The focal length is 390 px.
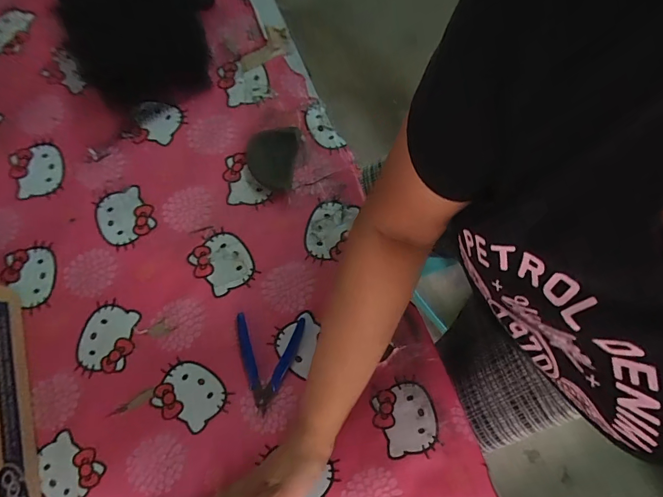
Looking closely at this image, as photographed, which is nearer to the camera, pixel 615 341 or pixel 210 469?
pixel 615 341

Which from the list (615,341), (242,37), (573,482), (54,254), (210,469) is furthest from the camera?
(573,482)

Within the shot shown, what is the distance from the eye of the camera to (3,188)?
1.771 feet

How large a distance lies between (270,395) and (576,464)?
3.307ft

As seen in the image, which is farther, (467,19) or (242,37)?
(242,37)

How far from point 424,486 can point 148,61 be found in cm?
74.0

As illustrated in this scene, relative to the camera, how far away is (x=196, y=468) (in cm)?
46.2

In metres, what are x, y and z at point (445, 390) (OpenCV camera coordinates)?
(0.139, 0.172, 0.475)

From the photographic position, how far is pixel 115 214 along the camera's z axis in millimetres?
529

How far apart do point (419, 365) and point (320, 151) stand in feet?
1.03

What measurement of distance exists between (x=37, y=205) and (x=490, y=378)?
658 millimetres

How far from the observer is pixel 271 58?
595 mm

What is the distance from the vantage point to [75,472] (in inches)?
18.04

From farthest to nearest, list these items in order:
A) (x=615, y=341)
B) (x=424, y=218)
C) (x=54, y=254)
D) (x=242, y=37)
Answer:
(x=242, y=37)
(x=54, y=254)
(x=424, y=218)
(x=615, y=341)

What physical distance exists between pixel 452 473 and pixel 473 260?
0.28 metres

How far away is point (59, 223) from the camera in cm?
52.9

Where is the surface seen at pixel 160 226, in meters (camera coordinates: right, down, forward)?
(-0.231, -0.030, 0.528)

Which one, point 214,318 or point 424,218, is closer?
point 424,218

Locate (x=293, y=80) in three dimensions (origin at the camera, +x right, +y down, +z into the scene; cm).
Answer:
(-5.5, -24.6, 57.1)

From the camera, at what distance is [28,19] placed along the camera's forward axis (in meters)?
0.59

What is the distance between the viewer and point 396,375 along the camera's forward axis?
47.8cm

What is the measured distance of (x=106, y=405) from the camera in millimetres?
477

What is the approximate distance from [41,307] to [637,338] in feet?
2.03
